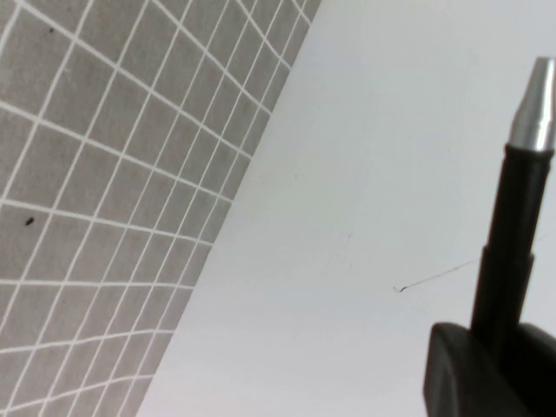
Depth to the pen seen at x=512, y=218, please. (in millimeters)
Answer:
103 millimeters or so.
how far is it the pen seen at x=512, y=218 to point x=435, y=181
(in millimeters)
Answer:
I get 372 millimeters.
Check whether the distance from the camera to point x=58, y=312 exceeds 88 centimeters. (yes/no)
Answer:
no
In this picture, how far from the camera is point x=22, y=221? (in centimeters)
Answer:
Depth: 31 centimeters.
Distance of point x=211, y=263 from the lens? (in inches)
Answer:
Roughly 21 inches.
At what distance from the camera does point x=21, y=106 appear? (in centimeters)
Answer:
Somewhere near 28 centimeters.
